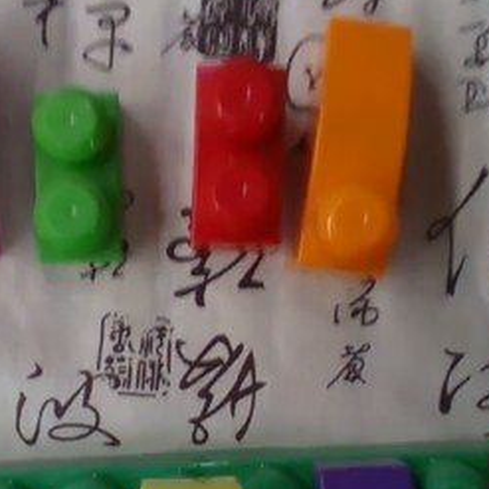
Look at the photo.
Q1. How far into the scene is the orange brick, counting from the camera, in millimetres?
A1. about 311 millimeters

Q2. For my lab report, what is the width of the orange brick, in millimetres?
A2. about 31 millimeters

